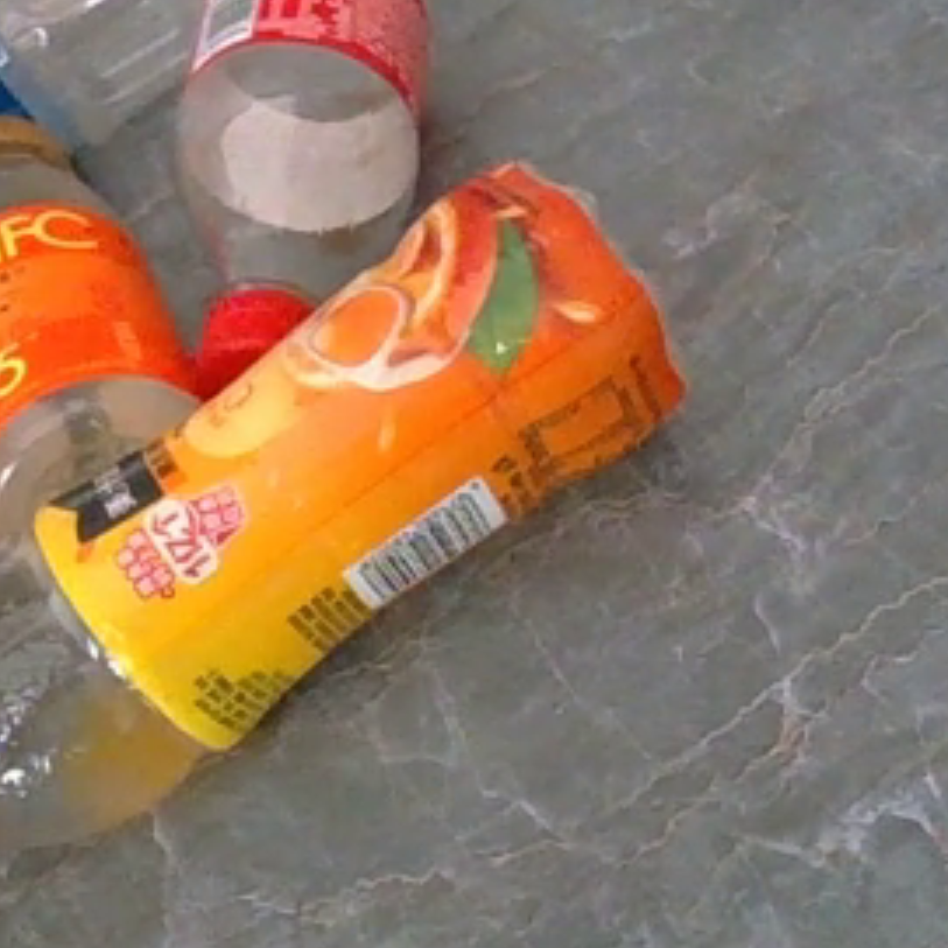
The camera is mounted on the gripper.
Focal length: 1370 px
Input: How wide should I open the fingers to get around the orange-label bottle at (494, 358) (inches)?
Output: Approximately 2.1in
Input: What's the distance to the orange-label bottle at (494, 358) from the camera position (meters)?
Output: Approximately 0.257m
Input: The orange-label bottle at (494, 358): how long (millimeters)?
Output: Approximately 121mm
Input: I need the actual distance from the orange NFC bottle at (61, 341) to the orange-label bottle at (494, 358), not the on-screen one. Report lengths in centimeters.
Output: Approximately 10.4cm
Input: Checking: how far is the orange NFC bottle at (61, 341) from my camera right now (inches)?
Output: Approximately 11.9in
